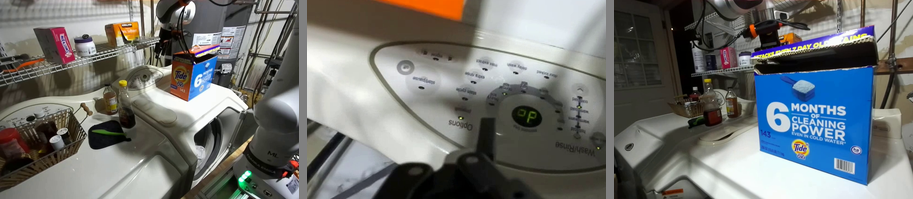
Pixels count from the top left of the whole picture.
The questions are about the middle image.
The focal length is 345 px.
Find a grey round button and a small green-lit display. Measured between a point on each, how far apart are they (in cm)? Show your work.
Grey round button: pixel (405, 67), depth ≈ 38.1 cm
Small green-lit display: pixel (527, 115), depth ≈ 38.3 cm
Offset in the image plane ≈ 14.6 cm
Depth offset = 38.3 − 38.1 = 0.2 cm
Straight-line distance = √(offset in the image plane² + depth offset²) = √(14.6² + 0.2²) = 14.6 cm
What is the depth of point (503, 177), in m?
0.103
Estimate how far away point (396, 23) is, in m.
0.407
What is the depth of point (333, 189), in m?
0.656
